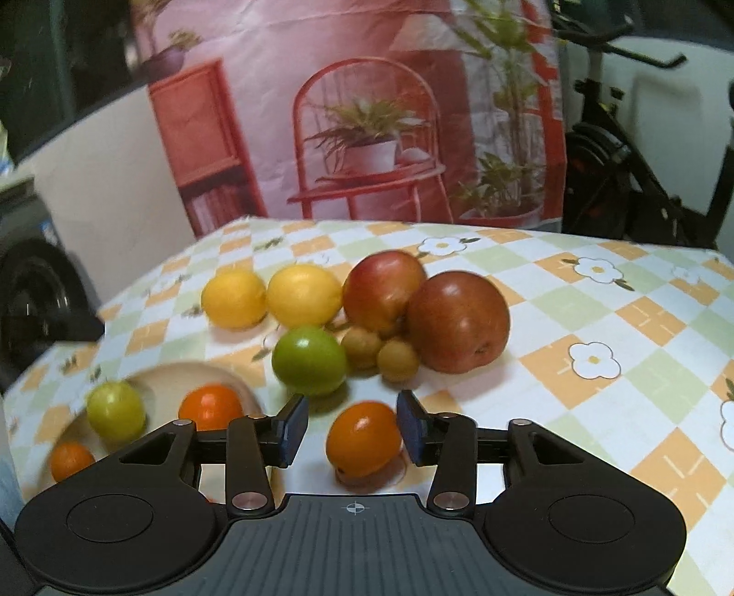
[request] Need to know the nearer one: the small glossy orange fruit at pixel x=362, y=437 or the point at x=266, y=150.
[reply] the small glossy orange fruit at pixel x=362, y=437
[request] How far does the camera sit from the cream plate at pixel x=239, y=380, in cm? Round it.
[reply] 21 cm
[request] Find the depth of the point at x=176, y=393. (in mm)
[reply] 233 mm
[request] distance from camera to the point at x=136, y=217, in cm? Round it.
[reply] 102 cm
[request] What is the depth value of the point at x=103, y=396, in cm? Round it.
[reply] 19 cm
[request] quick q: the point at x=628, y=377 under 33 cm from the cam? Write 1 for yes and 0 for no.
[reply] 1
